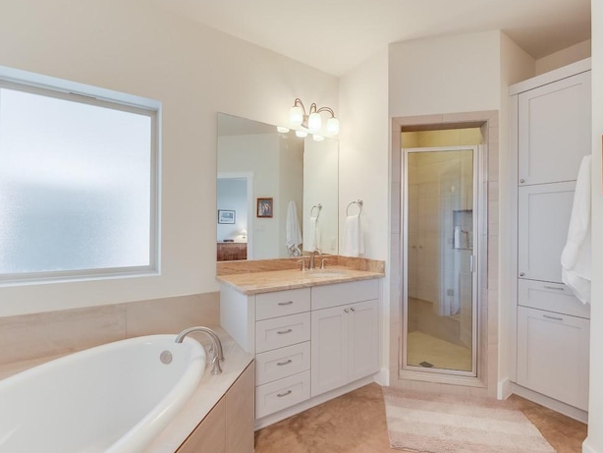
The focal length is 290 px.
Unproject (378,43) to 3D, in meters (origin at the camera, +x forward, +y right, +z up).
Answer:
(2.27, 0.60, 1.43)

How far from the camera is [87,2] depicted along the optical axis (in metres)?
1.68

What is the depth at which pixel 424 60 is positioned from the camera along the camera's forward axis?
2.25m

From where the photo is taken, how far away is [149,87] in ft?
6.13

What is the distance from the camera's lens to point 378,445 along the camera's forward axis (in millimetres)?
1627

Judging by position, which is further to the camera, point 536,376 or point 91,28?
point 536,376

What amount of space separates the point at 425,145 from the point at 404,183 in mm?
679

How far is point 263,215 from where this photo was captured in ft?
7.91

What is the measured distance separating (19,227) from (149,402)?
1232 mm

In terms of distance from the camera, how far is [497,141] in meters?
2.13

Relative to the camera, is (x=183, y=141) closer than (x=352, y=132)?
Yes

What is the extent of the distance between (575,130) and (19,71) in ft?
10.7

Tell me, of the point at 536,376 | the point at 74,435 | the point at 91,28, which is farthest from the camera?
the point at 536,376

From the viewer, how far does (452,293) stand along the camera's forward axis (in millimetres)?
2627

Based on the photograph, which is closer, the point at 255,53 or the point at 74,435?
the point at 74,435

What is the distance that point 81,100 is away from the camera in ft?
5.87

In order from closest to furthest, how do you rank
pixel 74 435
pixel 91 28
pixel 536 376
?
pixel 74 435 < pixel 91 28 < pixel 536 376

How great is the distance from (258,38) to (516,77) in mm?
2011

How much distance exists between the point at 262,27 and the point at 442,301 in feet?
8.92

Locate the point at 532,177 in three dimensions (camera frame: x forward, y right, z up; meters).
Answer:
(2.05, 1.64, 0.35)

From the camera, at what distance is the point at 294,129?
2.52 metres

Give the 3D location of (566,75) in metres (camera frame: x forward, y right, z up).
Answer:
(1.89, 1.72, 0.98)

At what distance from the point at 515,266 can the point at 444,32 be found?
71.5 inches
